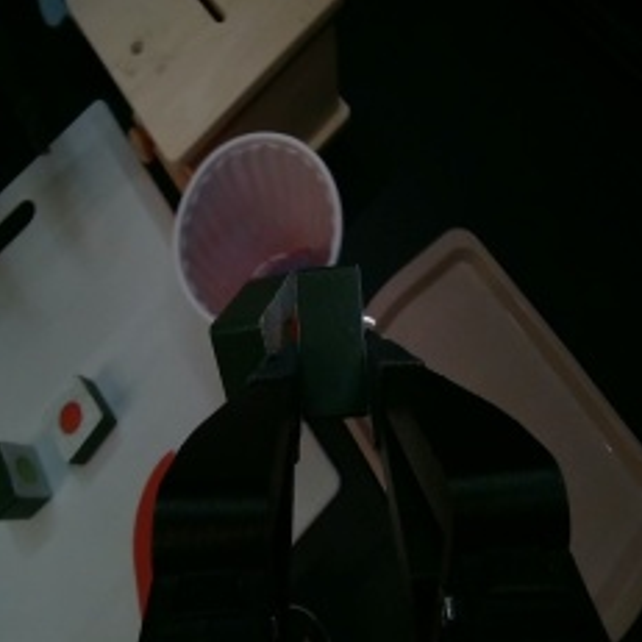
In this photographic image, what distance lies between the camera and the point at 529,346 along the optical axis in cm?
31.8

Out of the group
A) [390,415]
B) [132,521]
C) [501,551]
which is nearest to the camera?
[501,551]

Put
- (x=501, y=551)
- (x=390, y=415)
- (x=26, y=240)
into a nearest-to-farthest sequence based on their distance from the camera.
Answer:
(x=501, y=551) < (x=390, y=415) < (x=26, y=240)

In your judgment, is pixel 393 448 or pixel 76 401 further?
pixel 76 401

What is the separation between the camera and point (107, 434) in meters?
0.331

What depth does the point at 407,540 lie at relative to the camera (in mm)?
107

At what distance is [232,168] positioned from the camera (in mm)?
266

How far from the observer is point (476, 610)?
0.067 metres

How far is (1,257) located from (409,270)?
14.15 inches

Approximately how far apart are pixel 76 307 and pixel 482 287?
33.1 cm

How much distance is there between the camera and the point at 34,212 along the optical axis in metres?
0.389

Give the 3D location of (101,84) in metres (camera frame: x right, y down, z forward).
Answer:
(-0.216, -0.174, 0.417)

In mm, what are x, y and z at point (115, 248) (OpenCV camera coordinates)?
(-179, -47, 372)

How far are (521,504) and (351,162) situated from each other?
1.056 feet

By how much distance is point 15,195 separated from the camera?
39.5 cm

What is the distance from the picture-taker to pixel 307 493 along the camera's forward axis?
30.9cm

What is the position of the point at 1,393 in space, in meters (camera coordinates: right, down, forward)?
(-0.263, 0.045, 0.350)

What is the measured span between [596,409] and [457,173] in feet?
0.546

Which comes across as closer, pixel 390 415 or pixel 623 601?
pixel 390 415

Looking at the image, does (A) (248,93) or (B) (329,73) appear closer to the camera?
(A) (248,93)

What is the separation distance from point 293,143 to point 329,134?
0.118m

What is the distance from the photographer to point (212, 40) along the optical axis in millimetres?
280

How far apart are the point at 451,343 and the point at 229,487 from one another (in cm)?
27.6
